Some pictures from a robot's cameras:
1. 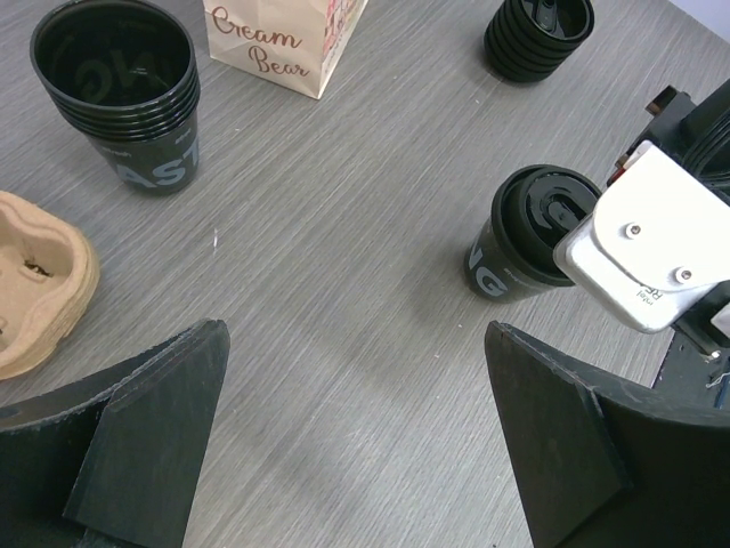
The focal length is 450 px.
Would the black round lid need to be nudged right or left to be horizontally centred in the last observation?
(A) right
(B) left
(B) left
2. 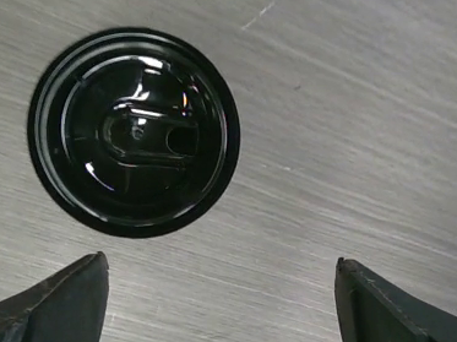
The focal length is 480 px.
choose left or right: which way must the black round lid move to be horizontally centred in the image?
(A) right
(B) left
(A) right
